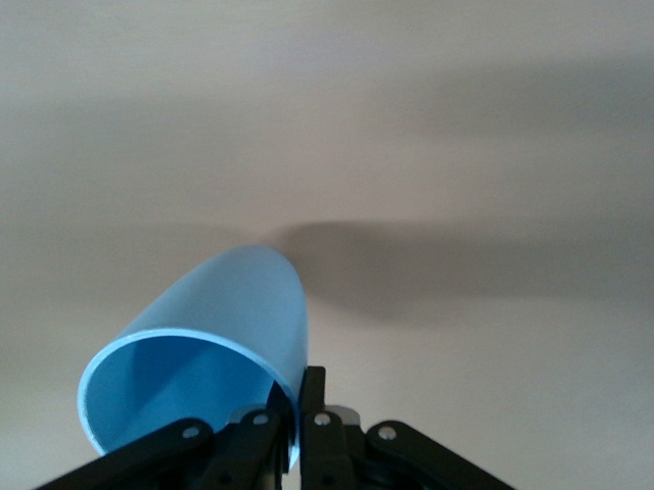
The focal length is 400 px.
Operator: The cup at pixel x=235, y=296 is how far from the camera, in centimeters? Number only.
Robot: 15.0
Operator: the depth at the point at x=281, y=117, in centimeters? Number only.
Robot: 22.3
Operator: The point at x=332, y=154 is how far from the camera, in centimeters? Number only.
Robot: 22.8
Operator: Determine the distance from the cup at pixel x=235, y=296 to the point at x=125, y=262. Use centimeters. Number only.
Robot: 18.2
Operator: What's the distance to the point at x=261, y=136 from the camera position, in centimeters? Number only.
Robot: 23.0
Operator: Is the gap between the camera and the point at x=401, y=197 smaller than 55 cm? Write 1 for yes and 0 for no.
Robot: 1
